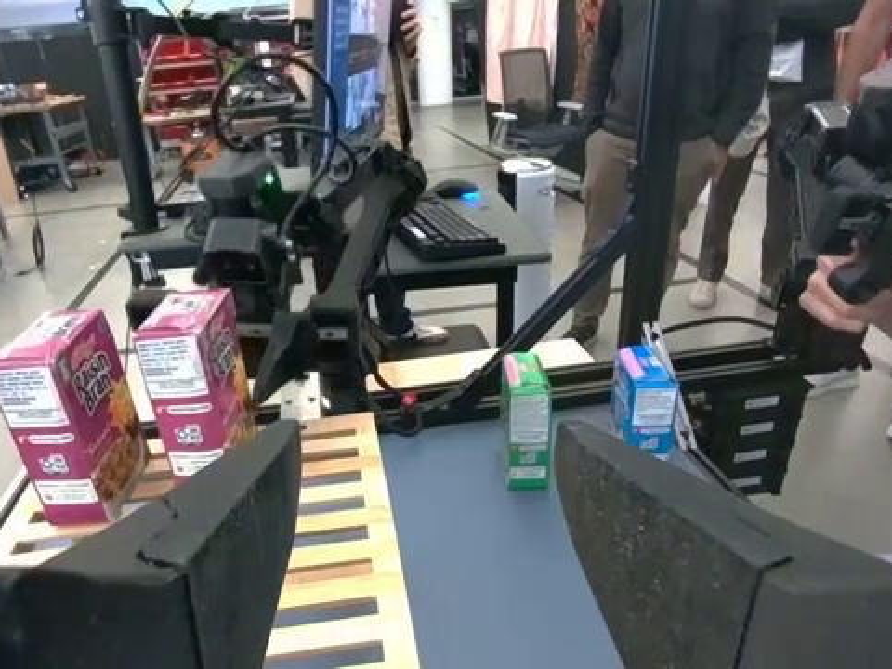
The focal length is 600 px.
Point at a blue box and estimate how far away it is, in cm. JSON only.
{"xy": [643, 398], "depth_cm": 56.4}
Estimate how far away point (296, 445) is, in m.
0.099
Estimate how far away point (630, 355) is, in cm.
60.0
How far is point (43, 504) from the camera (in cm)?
37.2
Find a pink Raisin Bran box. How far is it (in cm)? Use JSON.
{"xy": [58, 380], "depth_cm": 33.5}
